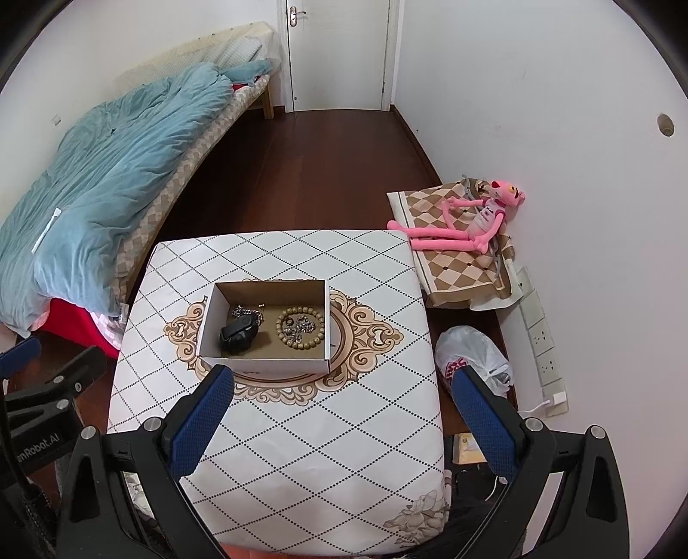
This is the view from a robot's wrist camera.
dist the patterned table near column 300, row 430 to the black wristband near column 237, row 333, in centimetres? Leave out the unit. 16.4
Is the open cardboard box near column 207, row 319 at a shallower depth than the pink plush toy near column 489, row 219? yes
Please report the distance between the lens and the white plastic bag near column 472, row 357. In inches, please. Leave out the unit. 27.3
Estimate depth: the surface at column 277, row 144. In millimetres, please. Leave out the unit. 1616
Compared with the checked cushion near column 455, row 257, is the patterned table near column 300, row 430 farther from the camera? no
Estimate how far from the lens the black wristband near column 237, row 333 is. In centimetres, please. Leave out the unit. 35.7
